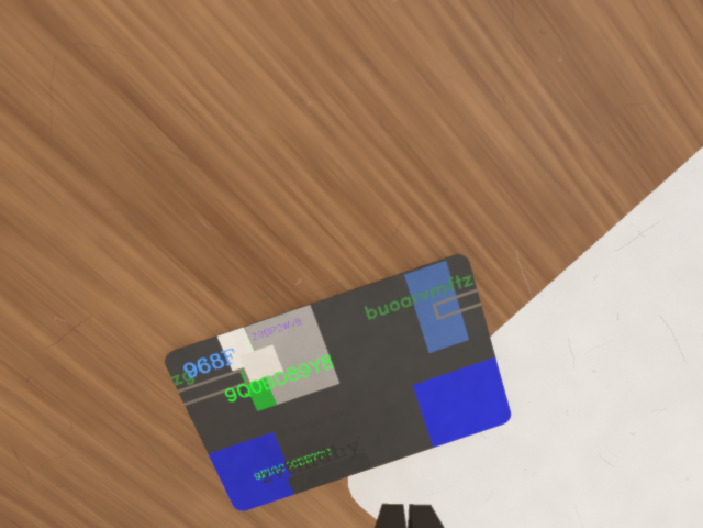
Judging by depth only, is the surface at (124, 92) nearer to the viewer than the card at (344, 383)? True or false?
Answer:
true
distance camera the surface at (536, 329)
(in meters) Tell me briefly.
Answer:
From where the picture was taken, the surface at (536, 329) is about 0.134 meters away.
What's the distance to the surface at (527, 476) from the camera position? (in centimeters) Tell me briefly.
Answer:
Looking through the camera, the surface at (527, 476) is about 14.6 centimeters away.
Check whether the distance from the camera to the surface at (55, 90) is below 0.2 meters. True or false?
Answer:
true
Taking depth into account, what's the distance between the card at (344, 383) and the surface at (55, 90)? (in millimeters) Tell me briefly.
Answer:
Between the card at (344, 383) and the surface at (55, 90), the distance is 102 millimeters.
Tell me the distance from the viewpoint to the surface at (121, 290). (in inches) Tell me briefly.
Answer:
The range from the camera to the surface at (121, 290) is 4.9 inches.
